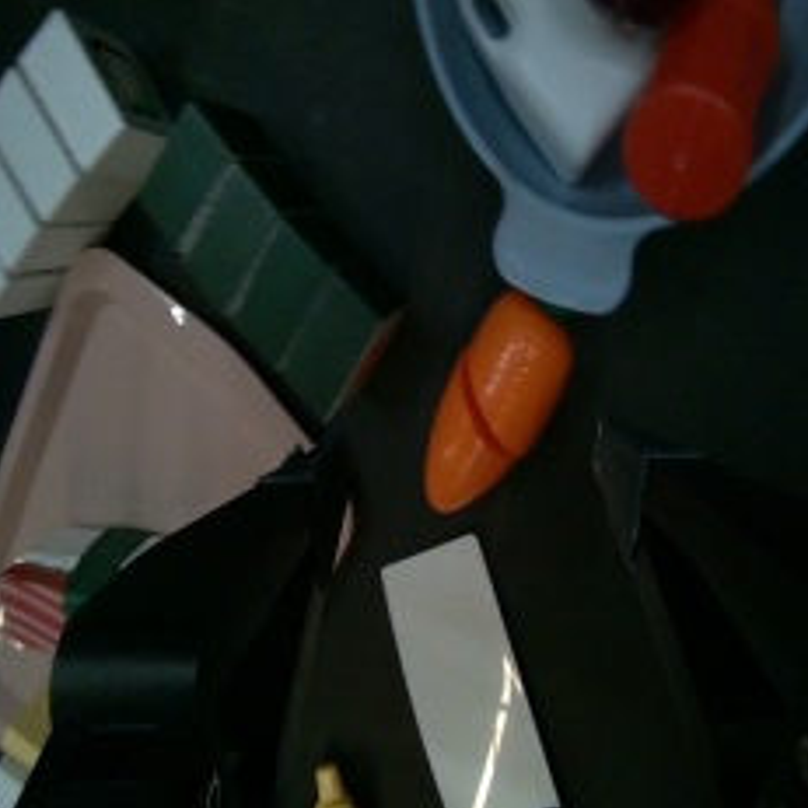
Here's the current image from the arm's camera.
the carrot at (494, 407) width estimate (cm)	3.4
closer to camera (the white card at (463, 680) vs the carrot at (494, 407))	carrot
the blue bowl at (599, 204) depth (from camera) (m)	0.168
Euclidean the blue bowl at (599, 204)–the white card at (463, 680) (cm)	16.5
